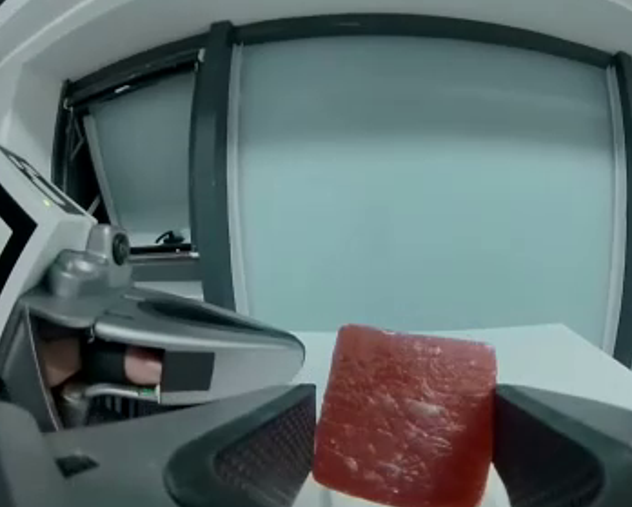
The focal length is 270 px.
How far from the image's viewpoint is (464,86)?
2.586ft

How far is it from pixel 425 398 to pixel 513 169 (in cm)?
102.6

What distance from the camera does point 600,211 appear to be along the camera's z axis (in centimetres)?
71.3

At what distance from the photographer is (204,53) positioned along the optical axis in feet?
2.895

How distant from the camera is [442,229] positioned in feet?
2.859

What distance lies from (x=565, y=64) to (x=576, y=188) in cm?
53.1

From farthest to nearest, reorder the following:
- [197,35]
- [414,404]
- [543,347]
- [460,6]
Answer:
1. [197,35]
2. [460,6]
3. [543,347]
4. [414,404]

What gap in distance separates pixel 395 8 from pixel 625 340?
165.2cm

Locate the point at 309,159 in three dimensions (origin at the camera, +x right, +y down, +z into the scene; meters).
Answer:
(-0.030, -0.321, 0.930)

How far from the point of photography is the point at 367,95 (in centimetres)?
86.5

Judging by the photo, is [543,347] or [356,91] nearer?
[543,347]

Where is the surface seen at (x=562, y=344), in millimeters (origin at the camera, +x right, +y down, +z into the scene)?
(474, 188, 384)

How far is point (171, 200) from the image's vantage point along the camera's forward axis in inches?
48.45

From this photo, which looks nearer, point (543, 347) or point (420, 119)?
point (543, 347)

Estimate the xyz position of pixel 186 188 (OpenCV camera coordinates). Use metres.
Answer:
(-0.570, -0.277, 1.193)

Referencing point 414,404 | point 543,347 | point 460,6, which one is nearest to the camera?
point 414,404

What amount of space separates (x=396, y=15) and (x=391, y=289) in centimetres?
98.2

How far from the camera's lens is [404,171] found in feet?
2.863

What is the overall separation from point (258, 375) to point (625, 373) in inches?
21.70

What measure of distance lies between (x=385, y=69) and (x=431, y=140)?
0.304 meters

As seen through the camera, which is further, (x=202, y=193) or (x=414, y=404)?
(x=202, y=193)

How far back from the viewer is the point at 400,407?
0.084 m

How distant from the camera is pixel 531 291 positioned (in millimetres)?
827
